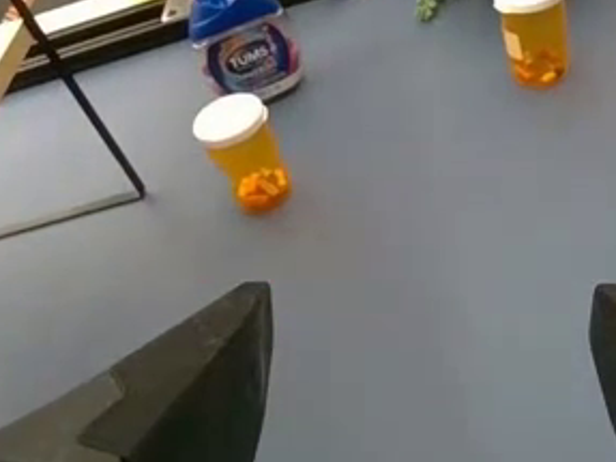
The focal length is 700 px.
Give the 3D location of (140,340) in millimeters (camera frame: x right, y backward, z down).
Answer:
(-94, -408, 62)

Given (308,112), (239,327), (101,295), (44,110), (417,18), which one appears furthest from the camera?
(44,110)

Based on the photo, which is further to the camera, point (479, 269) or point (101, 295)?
point (101, 295)

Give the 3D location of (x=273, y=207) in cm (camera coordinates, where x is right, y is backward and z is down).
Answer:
(-2.1, -44.9, -1.5)

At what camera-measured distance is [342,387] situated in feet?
1.12

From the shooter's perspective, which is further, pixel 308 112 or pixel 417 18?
pixel 417 18

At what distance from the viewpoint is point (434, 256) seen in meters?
0.38

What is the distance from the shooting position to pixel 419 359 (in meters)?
0.34

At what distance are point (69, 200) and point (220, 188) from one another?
126 mm

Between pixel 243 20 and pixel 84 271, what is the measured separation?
205 millimetres

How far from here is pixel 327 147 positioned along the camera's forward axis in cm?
47.5

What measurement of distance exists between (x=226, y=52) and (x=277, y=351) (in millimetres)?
243

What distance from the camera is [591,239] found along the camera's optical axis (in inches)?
13.73

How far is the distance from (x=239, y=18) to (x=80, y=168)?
0.17 metres

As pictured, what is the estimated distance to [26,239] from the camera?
1.686 feet

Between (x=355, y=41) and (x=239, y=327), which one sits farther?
(x=355, y=41)

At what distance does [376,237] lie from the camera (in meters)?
0.40

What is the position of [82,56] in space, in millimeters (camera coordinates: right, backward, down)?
(-215, -681, -168)

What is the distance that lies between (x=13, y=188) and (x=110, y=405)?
0.55 m

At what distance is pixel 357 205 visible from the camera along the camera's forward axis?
1.396ft

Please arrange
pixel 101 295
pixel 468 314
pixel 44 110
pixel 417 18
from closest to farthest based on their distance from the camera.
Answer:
pixel 468 314, pixel 101 295, pixel 417 18, pixel 44 110

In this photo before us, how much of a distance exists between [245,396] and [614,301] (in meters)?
0.05

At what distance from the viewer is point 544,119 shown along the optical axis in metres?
0.42
